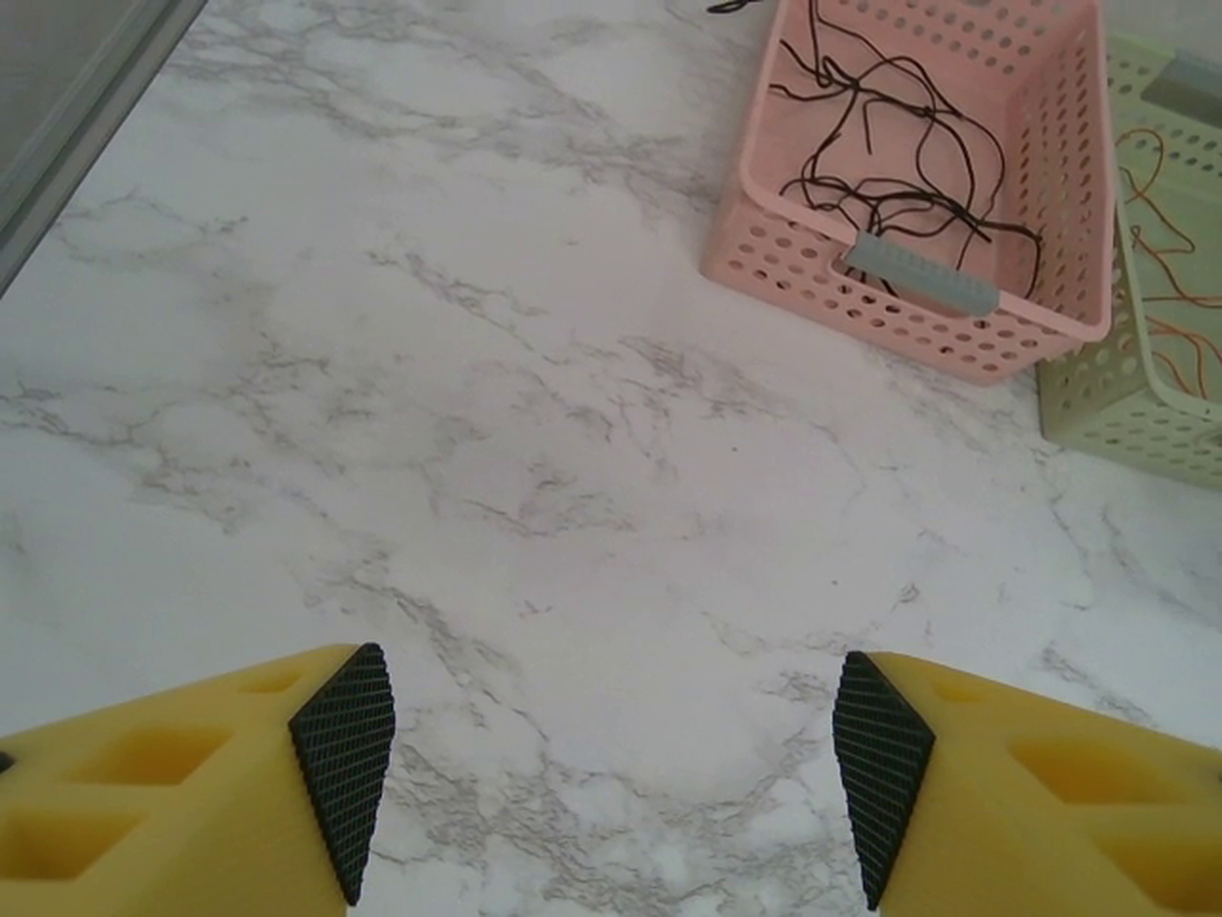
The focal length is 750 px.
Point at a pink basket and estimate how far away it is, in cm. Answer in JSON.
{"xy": [1020, 65], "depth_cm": 53.4}
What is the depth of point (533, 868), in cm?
30.1
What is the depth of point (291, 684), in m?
0.08
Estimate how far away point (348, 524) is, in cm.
33.6
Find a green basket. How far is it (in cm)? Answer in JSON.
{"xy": [1121, 400], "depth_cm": 39.0}
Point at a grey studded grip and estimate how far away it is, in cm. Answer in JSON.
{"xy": [875, 256], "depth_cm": 36.2}
